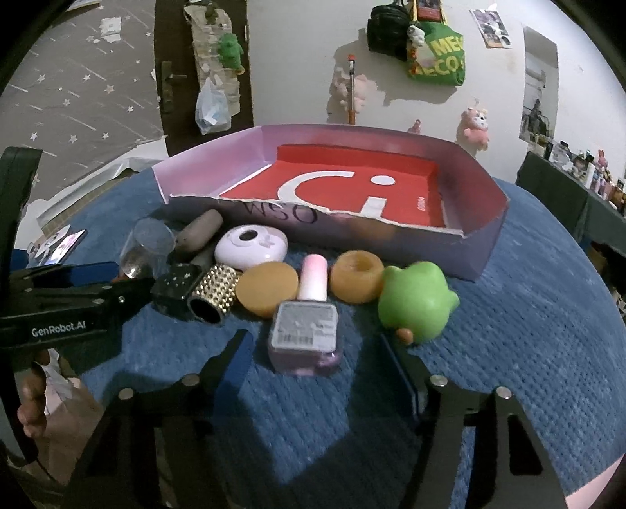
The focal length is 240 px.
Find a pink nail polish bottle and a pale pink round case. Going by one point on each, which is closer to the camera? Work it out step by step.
Pink nail polish bottle: at (307, 325), depth: about 10.8 cm
Pale pink round case: at (250, 247), depth: about 15.5 cm
Comparison: 10.8 < 15.5
Closer to the camera: pink nail polish bottle
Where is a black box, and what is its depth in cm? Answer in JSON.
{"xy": [176, 290], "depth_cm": 13.0}
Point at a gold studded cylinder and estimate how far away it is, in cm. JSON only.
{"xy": [215, 294], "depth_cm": 12.7}
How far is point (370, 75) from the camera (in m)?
1.001
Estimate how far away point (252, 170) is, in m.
0.353
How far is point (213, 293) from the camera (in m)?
0.127
